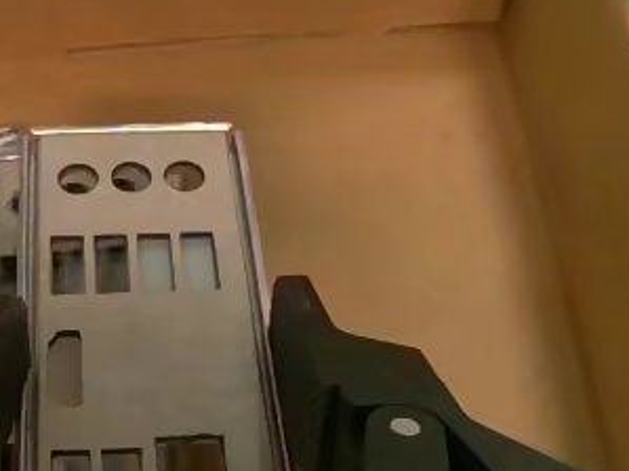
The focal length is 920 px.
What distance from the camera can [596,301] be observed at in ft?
0.688

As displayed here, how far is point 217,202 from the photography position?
0.186m

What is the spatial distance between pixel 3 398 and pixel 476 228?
129 mm

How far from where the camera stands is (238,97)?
0.813 ft

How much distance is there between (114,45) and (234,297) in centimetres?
10.5

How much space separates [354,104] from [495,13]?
42mm

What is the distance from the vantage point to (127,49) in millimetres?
251

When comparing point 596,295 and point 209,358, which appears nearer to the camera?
point 209,358

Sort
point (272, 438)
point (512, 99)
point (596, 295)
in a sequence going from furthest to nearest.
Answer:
point (512, 99) > point (596, 295) > point (272, 438)

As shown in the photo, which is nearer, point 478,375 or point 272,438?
point 272,438

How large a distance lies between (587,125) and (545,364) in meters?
0.052

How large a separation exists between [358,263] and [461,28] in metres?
0.076

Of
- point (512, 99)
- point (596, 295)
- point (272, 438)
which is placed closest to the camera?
point (272, 438)

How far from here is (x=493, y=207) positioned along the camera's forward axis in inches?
9.30

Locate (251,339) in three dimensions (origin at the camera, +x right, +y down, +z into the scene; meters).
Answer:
(-0.012, 0.019, 0.169)

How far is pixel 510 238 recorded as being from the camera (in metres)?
0.232

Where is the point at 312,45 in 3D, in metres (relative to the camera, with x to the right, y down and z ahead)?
(-0.002, -0.051, 0.257)

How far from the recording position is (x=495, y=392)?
211 mm

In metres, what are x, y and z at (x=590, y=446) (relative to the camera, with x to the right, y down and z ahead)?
(0.055, 0.044, 0.205)

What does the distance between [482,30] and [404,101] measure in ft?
0.098

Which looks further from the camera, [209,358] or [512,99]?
[512,99]

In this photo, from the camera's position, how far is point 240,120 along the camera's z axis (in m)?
0.244

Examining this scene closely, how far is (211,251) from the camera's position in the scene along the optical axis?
0.181m
